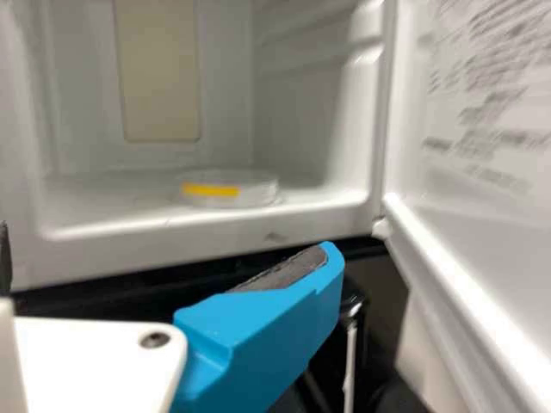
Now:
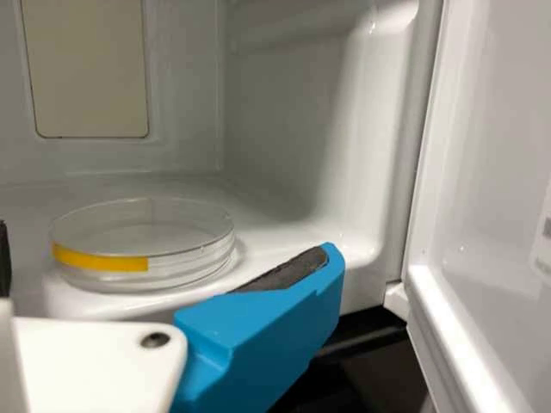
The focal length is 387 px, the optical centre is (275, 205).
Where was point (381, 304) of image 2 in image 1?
[370, 233]
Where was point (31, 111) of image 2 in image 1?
[121, 122]
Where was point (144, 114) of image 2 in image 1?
[198, 122]
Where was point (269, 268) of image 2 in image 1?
[301, 205]
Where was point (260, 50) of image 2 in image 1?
[283, 74]
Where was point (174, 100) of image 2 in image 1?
[219, 111]
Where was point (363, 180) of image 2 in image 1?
[356, 154]
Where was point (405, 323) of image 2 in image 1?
[385, 242]
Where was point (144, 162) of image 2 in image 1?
[197, 158]
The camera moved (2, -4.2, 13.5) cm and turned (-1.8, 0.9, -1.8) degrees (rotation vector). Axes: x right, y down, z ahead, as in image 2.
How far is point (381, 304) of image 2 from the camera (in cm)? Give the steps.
Match in image 1: (370, 233)
Lens distortion: small
With the camera's turn undone = (370, 233) rotated by (1.8, -0.9, 1.8) degrees = (363, 224)
Disparity in y = 224 - 304 = -80 px
Pixels from centre = 224 - 205 = 19 px
Depth = (focal length * move down - pixels from centre * move ahead) / disparity = (387 * (-4.2) - 19 * 13.5) / (-80) = (-1625.4 - 256.5) / (-80) = -1881.9 / (-80) = 23.5 cm
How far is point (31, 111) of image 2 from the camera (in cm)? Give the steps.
Match in image 1: (121, 122)
Lens distortion: small
With the camera's turn undone = (121, 122) rotated by (1.8, -0.9, 1.8) degrees = (116, 104)
Disparity in x = 116 - 31 = 85 px
Pixels from centre = 116 - 275 = -159 px
Depth = (focal length * move right - pixels from centre * move ahead) / disparity = (387 * 2 - (-159) * 13.5) / 85 = (774 - (-2146.5)) / 85 = 2920.5 / 85 = 34.4 cm
